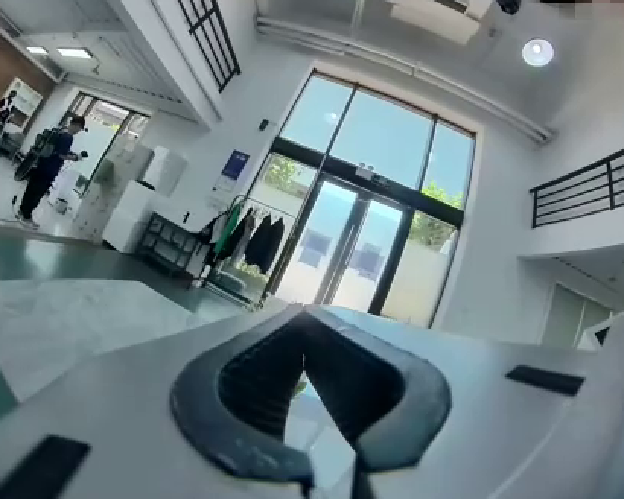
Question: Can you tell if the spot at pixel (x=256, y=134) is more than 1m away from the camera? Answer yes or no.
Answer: yes

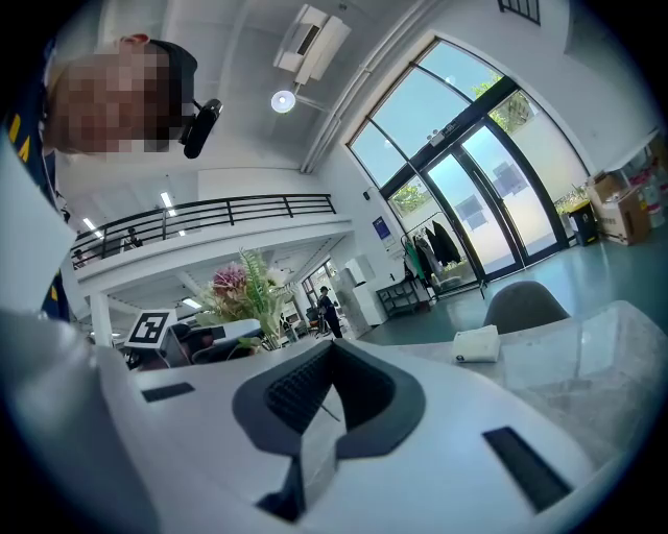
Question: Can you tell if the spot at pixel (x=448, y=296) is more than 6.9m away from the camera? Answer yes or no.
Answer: no

